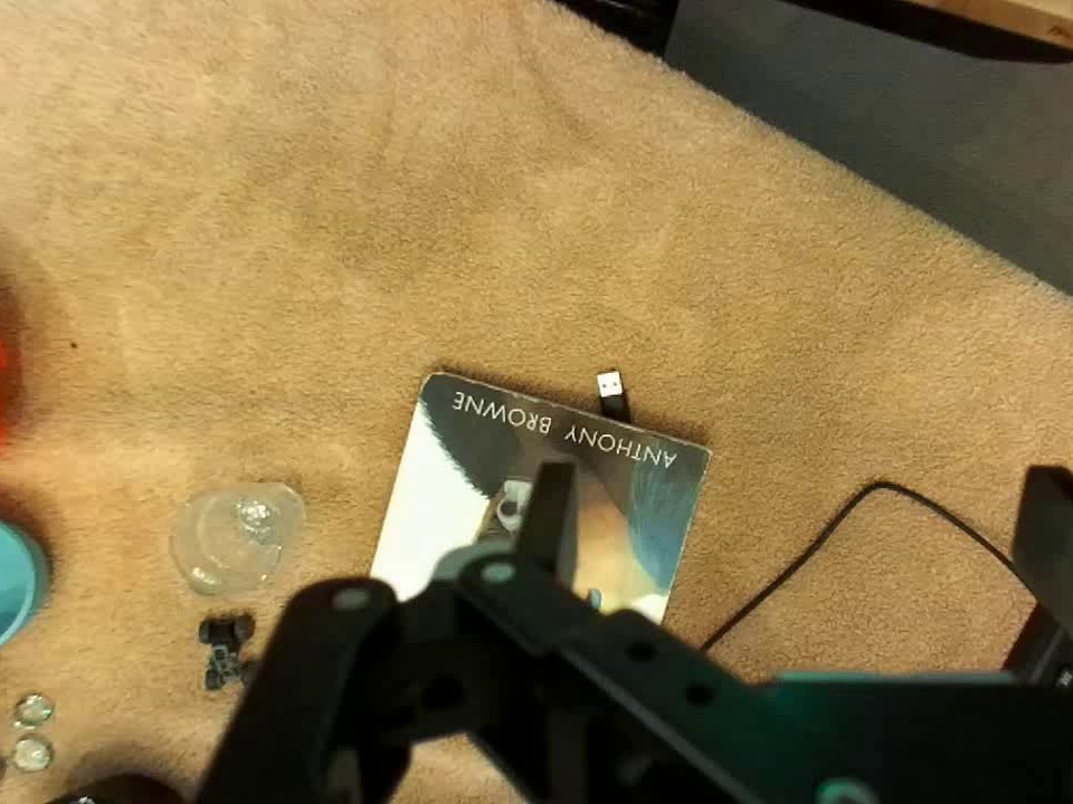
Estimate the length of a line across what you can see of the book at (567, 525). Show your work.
Physical size: about 16.0 cm
Opposite edges: (396, 478), (679, 557)
Size in pixels = sqrt((679 - 396)^2 + (557 - 478)^2) = 294 px
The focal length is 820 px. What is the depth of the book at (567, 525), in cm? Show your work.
Depth = focal length * physical size / size in pixels = 820 * 16.0 / 294 = 44.6 cm
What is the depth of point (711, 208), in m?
0.453
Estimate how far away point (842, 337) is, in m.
0.467
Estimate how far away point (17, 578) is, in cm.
43.4
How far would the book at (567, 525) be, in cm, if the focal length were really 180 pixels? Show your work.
Depth = focal length * physical size / size in pixels = 180 * 16.0 / 294 = 9.8 cm
